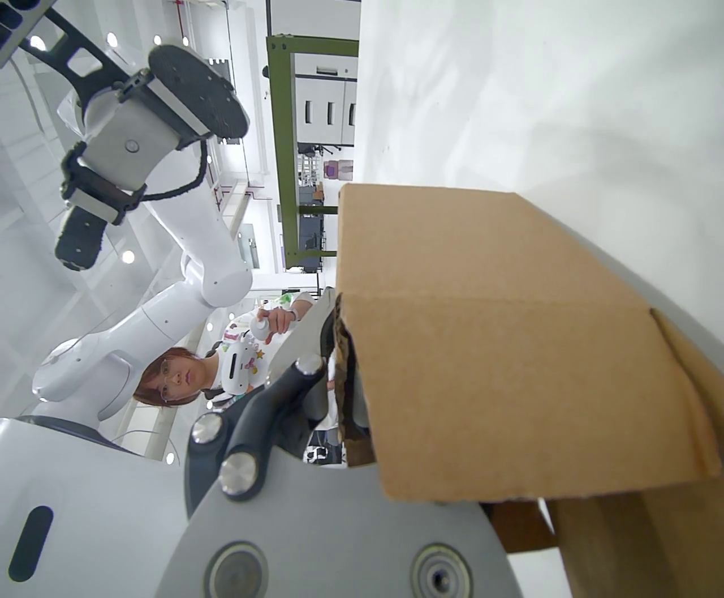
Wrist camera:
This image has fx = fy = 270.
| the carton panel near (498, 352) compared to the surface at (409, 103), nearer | carton panel near (498, 352) |
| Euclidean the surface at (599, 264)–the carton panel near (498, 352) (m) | 0.048 |
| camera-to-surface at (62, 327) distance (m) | 3.369 |
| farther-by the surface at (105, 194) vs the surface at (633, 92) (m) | 0.101 |
